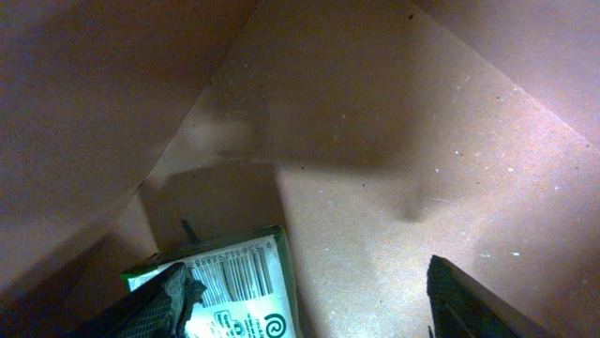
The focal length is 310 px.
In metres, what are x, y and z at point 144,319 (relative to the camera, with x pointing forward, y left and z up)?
(0.069, 0.035, -0.035)

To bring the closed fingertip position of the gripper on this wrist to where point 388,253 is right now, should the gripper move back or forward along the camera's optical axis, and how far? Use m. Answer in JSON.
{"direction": "forward", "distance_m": 0.024}

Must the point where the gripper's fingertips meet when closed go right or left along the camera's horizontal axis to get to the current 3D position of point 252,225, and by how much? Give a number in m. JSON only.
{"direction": "left", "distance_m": 0.018}

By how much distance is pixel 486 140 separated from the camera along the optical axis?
10.8 cm

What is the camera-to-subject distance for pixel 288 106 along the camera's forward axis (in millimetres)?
115

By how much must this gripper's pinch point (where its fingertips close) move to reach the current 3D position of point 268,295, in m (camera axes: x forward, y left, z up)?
(0.000, 0.009, -0.005)

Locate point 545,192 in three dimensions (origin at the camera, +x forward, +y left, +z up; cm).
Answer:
(10.8, -8.9, -0.9)

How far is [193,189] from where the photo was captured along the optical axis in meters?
0.124

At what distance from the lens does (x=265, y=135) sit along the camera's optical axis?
0.117m

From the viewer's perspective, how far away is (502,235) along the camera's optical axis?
0.368 feet

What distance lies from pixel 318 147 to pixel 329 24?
44 mm

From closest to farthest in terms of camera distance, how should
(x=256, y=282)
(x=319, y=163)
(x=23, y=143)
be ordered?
(x=23, y=143) → (x=256, y=282) → (x=319, y=163)

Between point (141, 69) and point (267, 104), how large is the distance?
4.8 centimetres

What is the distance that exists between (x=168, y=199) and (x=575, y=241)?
15.6 cm

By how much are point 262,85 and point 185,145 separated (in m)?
0.039

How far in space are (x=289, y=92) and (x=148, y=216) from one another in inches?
3.10

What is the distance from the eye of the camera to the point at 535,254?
0.367 ft

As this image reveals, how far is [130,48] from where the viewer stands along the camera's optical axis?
7.0 centimetres

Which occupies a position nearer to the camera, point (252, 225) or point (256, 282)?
point (256, 282)

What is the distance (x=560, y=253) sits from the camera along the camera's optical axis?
0.363ft

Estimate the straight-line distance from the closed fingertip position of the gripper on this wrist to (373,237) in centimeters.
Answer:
3.9

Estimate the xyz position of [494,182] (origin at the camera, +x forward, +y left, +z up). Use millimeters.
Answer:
(110, -72, -5)

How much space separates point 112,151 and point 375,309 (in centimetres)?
11.2

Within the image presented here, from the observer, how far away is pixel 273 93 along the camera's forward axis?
11.5 cm

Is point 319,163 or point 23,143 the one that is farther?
point 319,163

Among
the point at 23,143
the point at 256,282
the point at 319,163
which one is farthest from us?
the point at 319,163

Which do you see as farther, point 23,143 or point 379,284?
point 379,284
